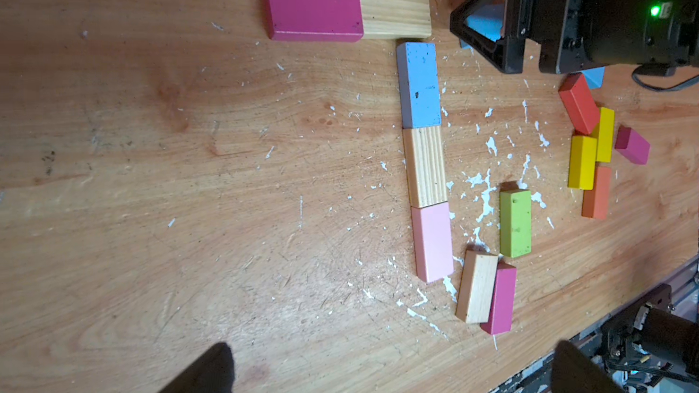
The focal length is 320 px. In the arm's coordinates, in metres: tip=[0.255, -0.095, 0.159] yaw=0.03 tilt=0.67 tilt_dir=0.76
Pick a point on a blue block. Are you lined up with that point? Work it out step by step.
Blue block: pixel (417, 54)
Where the gripper would land if it went straight down: (286, 249)
Error right in the image ≈ 0.095 m
Error up in the image ≈ 0.133 m
Image right, in the arm's axes = (cos(yaw), sin(yaw)) = (cos(0.03), sin(0.03)) = (1.000, 0.030)
Image up, in the arm's axes = (-sin(yaw), cos(yaw)) = (-0.030, 1.000)
Move = error right · image right + error up · image up = 0.095 · (1.000, 0.030) + 0.133 · (-0.030, 1.000) = (0.091, 0.136) m
Target = tip + move = (0.255, -0.095) + (0.091, 0.136) = (0.346, 0.041) m
Length of the move = √(0.091² + 0.136²) = 0.164 m
Lined up (within 0.02 m)? 0.164 ≥ 0.02, so no
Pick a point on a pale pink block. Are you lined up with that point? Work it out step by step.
Pale pink block: pixel (429, 217)
Where the gripper would land if it went straight down: (286, 249)
Error right in the image ≈ 0.110 m
Error up in the image ≈ 0.014 m
Image right, in the arm's axes = (cos(yaw), sin(yaw)) = (cos(0.03), sin(0.03)) = (1.000, 0.030)
Image up, in the arm's axes = (-sin(yaw), cos(yaw)) = (-0.030, 1.000)
Move = error right · image right + error up · image up = 0.110 · (1.000, 0.030) + 0.014 · (-0.030, 1.000) = (0.110, 0.017) m
Target = tip + move = (0.255, -0.095) + (0.110, 0.017) = (0.365, -0.078) m
Length of the move = √(0.110² + 0.017²) = 0.111 m
Lined up (within 0.02 m)? 0.111 ≥ 0.02, so no
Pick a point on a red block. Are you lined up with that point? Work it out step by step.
Red block: pixel (577, 99)
Where the gripper would land if it went straight down: (286, 249)
Error right in the image ≈ 0.308 m
Error up in the image ≈ 0.120 m
Image right, in the arm's axes = (cos(yaw), sin(yaw)) = (cos(0.03), sin(0.03)) = (1.000, 0.030)
Image up, in the arm's axes = (-sin(yaw), cos(yaw)) = (-0.030, 1.000)
Move = error right · image right + error up · image up = 0.308 · (1.000, 0.030) + 0.120 · (-0.030, 1.000) = (0.304, 0.129) m
Target = tip + move = (0.255, -0.095) + (0.304, 0.129) = (0.559, 0.034) m
Length of the move = √(0.304² + 0.129²) = 0.330 m
Lined up (within 0.02 m)? 0.330 ≥ 0.02, so no
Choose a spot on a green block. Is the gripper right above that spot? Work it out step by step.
Green block: pixel (514, 200)
Where the gripper would land if it went straight down: (286, 249)
Error right in the image ≈ 0.213 m
Error up in the image ≈ 0.022 m
Image right, in the arm's axes = (cos(yaw), sin(yaw)) = (cos(0.03), sin(0.03)) = (1.000, 0.030)
Image up, in the arm's axes = (-sin(yaw), cos(yaw)) = (-0.030, 1.000)
Move = error right · image right + error up · image up = 0.213 · (1.000, 0.030) + 0.022 · (-0.030, 1.000) = (0.212, 0.028) m
Target = tip + move = (0.255, -0.095) + (0.212, 0.028) = (0.467, -0.067) m
Length of the move = √(0.212² + 0.028²) = 0.214 m
Lined up (within 0.02 m)? 0.214 ≥ 0.02, so no
